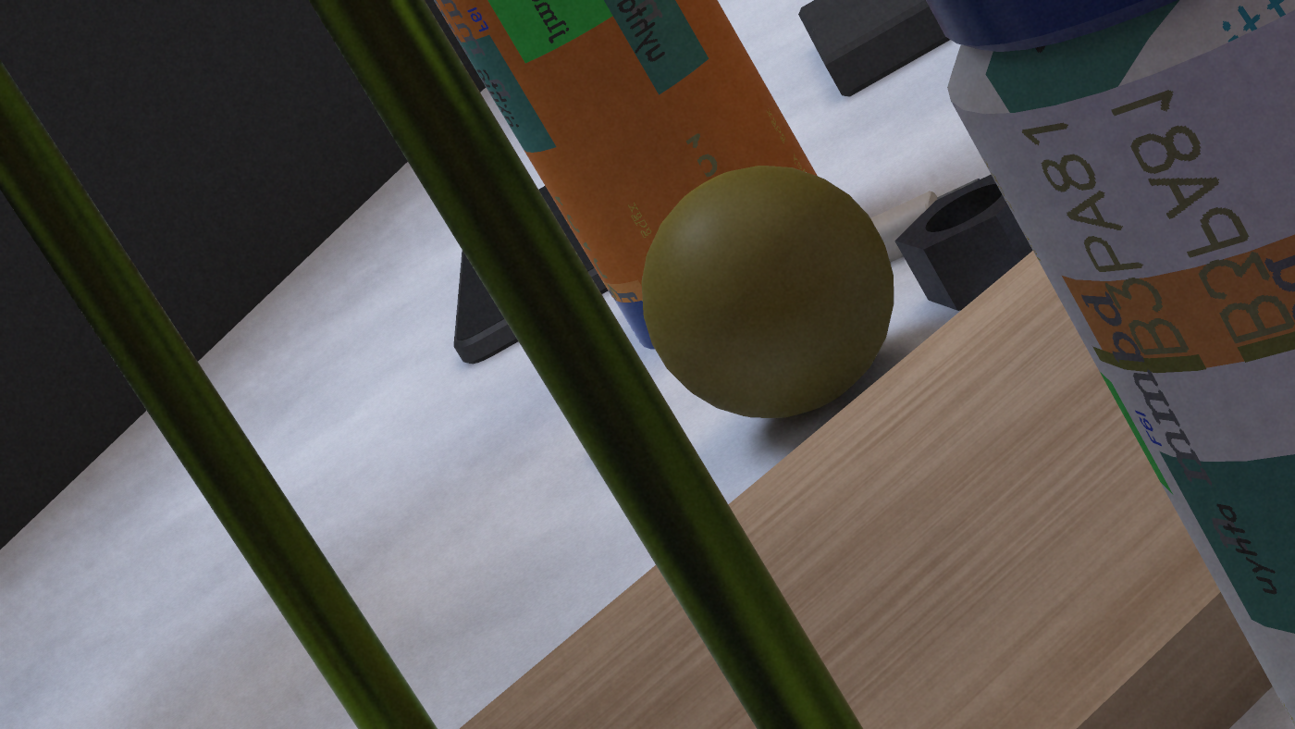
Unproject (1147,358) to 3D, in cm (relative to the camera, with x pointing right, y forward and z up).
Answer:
(5.7, 31.8, 0.1)

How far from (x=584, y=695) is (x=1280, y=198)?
24.1cm

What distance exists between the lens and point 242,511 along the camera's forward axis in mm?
502

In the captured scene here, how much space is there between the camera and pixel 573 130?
28.17 inches

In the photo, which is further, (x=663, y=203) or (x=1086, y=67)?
(x=663, y=203)

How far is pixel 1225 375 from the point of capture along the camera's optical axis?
1.017ft

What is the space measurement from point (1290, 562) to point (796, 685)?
0.248 ft

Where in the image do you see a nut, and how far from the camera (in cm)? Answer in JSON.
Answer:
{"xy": [963, 244], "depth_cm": 63.6}

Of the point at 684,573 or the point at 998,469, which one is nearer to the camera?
the point at 684,573

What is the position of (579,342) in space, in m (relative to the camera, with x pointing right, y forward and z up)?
(-0.009, 0.355, 0.003)

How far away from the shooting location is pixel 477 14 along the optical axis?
2.331ft

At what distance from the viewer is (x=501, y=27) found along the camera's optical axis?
2.325 feet

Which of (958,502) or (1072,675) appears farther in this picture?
(958,502)

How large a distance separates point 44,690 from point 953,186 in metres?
0.28

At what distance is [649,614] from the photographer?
0.53 metres

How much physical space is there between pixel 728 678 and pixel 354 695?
0.16 meters

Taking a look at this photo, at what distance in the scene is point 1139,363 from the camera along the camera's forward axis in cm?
32.0

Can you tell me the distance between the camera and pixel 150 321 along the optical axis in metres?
0.49
